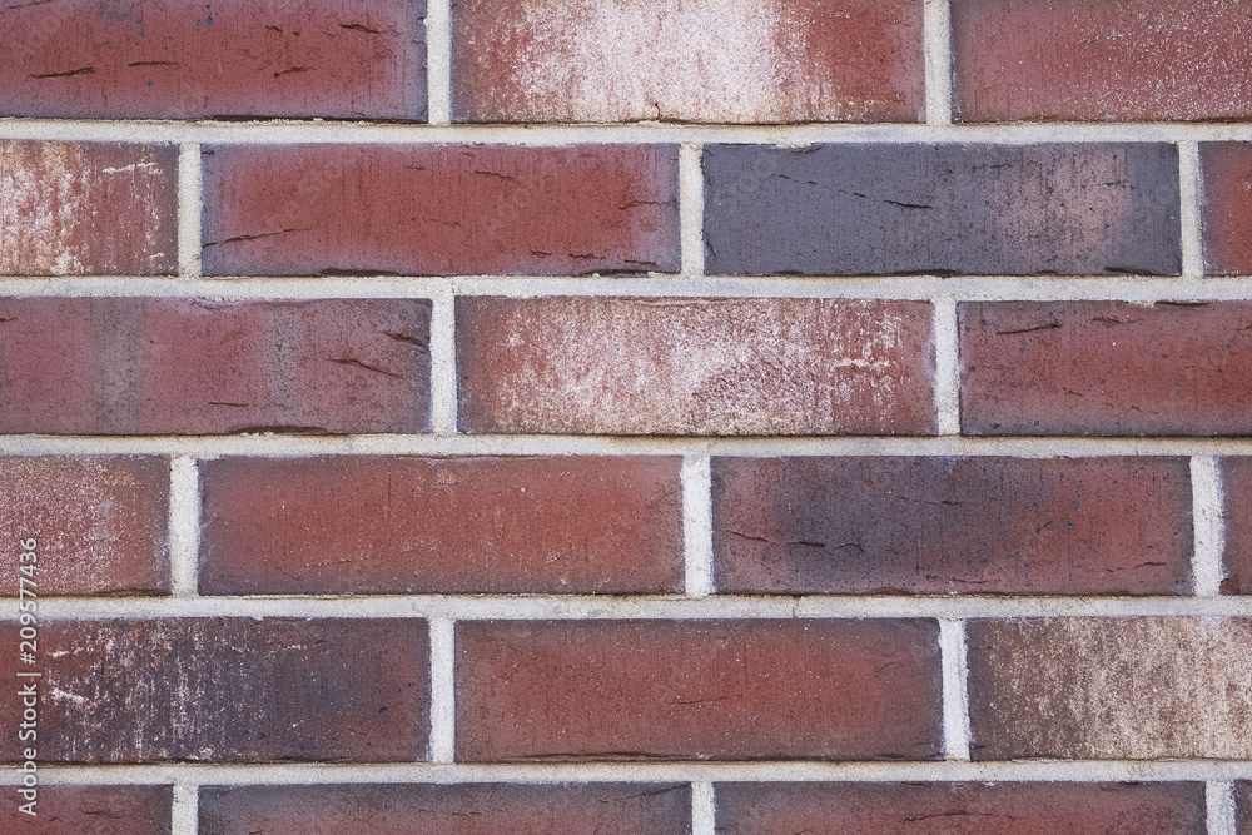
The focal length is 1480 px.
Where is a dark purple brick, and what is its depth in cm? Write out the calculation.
Position in the image: (944, 208)
Edges: (708, 212), (1177, 208)
Span in pixels = √((1177 - 708)² + (212 - 208)²) = 469 px
Real span ≈ 23.7 cm
Depth = focal length × real span / span in pixels = 1480 × 23.7 / 469 = 74.8 cm
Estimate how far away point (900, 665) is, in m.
0.74
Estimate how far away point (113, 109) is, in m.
0.74
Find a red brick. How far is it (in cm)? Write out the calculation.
Position in the image: (441, 525)
Edges: (204, 528), (681, 525)
Span in pixels = √((681 - 204)² + (528 - 525)²) = 477 px
Real span ≈ 23.8 cm
Depth = focal length × real span / span in pixels = 1480 × 23.8 / 477 = 73.8 cm
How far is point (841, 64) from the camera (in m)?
0.75
